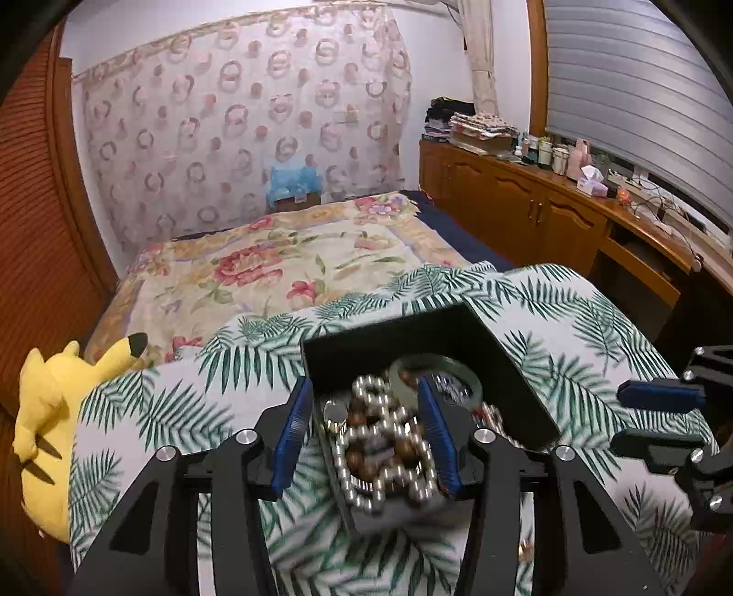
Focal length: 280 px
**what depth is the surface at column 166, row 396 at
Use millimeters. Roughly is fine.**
about 209 mm

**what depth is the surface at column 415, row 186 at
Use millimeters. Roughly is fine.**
about 2103 mm

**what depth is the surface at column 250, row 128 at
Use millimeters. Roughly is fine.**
about 1423 mm

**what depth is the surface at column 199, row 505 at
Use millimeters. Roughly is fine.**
about 140 mm

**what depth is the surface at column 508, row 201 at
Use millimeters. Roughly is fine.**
about 1305 mm

